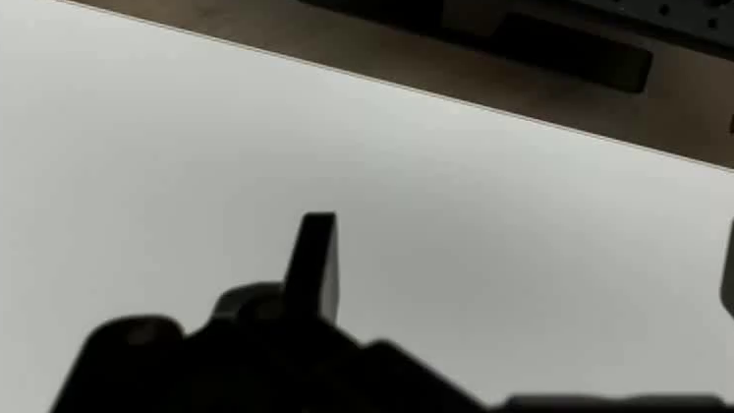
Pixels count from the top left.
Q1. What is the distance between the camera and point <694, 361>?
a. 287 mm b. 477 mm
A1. b

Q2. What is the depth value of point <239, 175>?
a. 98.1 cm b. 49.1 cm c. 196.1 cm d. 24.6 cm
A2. b

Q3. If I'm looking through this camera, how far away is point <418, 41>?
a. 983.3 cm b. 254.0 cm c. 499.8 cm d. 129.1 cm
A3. d

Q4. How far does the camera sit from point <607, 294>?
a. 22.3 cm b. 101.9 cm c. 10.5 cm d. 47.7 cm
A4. d

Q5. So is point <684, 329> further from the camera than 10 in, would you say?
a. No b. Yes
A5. b

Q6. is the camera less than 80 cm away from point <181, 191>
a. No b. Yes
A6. b

